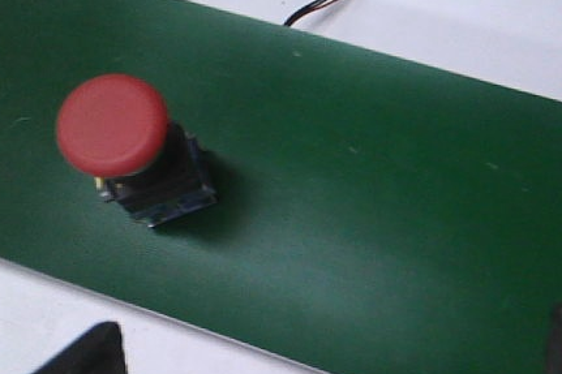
From the lens, the red button is about 21.0 centimetres away.
In reality, the red button is 3.6 centimetres wide.
